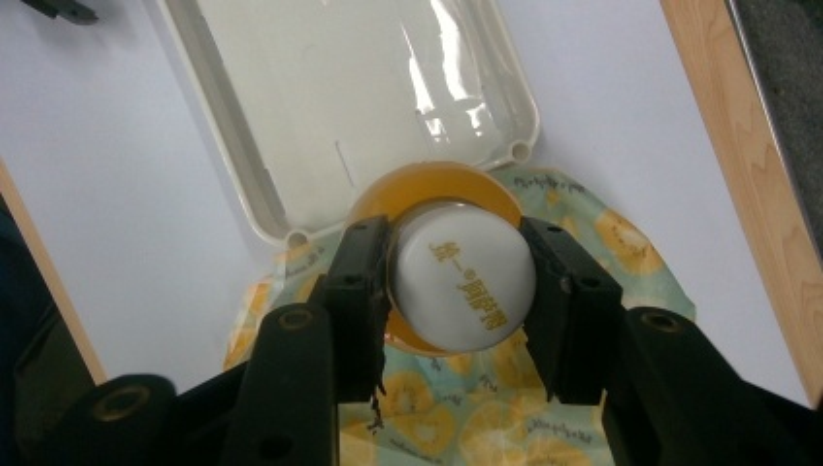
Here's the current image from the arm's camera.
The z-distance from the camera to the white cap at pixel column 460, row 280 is 9.0 cm.
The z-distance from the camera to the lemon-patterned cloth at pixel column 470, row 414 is 26.5 cm.
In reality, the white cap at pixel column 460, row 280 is 3.1 cm wide.
